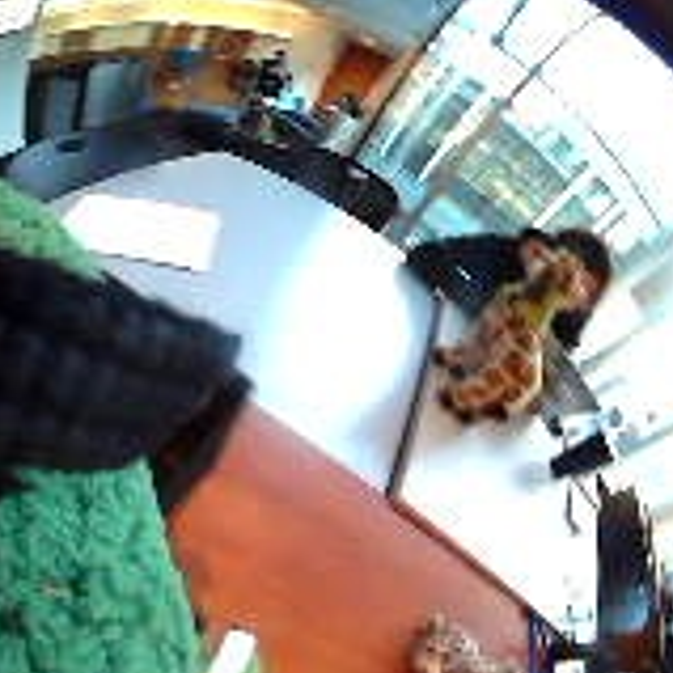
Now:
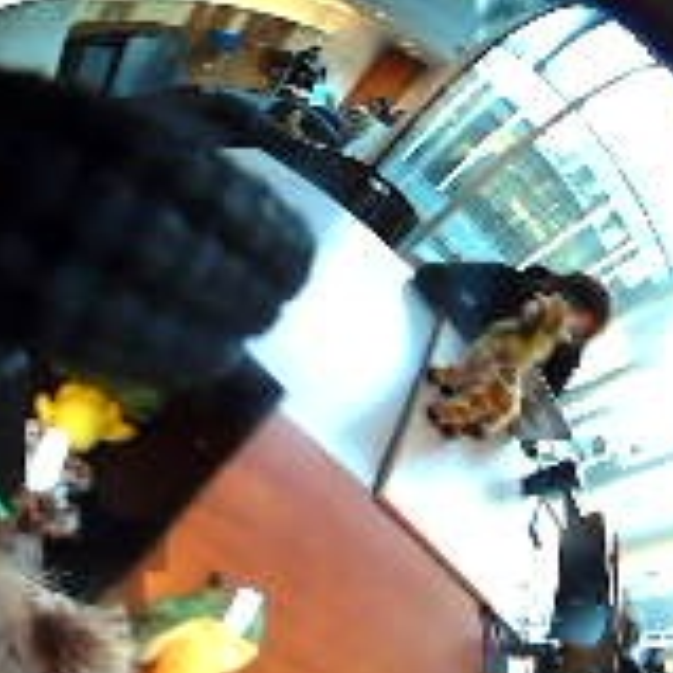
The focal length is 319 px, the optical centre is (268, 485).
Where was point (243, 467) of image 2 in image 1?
[229, 486]
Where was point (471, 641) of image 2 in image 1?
[514, 650]
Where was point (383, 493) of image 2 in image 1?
[398, 496]
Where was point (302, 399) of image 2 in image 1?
[296, 404]
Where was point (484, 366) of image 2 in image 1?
[497, 337]
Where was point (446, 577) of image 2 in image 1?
[481, 582]
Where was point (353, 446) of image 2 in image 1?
[358, 449]
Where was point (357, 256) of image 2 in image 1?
[344, 247]
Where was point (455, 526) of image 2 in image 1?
[484, 525]
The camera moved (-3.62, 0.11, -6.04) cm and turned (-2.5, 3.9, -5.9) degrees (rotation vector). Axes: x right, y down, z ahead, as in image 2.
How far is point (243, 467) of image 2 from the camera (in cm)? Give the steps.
In image 1: (229, 486)
Lens distortion: small
With the camera's turn undone = (229, 486) rotated by (2.5, -3.9, 5.9) degrees = (208, 467)
Parallax in x = 208 − 243 = -35 px
Pixels from centre = 208 − 268 = -60 px
Depth = (focal length × move right − pixels from centre × move ahead) / parallax = (319 × (-3.62) − (-60) × (-6.04)) / (-35) = (-1154.78 − 362.4) / (-35) = -1517.18 / (-35) = 43.3 cm
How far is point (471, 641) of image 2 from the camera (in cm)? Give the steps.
In image 1: (514, 650)
Lens distortion: too large to triangulate
Depth by eye ≈ 55.3 cm
